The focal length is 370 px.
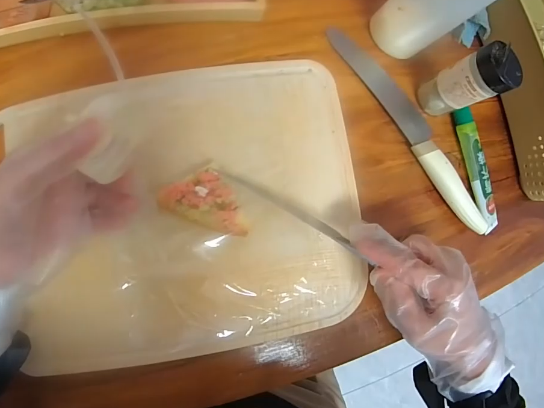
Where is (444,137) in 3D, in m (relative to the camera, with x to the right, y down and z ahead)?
(0.187, -0.072, 0.364)

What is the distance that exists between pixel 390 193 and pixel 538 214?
25.0 cm

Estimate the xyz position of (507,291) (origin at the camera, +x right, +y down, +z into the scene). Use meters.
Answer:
(1.017, 0.353, 1.316)

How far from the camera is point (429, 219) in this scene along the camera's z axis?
355 millimetres

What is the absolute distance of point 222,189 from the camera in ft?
0.927

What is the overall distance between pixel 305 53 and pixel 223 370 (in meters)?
0.300

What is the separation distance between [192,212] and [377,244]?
143mm

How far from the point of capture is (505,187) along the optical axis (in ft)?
1.266

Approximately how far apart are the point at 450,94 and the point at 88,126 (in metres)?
0.300

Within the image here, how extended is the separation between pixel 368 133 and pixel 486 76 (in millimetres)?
126

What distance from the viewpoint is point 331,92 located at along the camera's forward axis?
1.076 ft

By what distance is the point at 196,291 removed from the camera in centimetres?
29.0

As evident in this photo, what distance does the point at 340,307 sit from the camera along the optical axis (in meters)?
0.320

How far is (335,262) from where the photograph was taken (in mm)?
321

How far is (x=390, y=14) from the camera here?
0.993 feet

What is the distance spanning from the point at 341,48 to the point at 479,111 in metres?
0.186

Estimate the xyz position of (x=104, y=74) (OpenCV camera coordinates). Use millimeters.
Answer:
(-143, -115, 285)

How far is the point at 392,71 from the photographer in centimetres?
35.4
